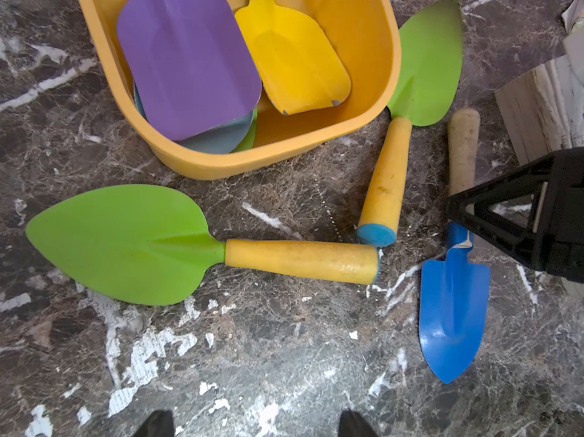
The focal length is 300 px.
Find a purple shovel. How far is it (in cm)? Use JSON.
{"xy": [198, 81], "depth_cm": 18.2}
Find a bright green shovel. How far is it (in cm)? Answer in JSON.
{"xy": [430, 33], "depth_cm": 25.0}
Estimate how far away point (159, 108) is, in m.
0.175
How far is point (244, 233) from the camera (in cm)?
21.6
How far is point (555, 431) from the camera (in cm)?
27.6
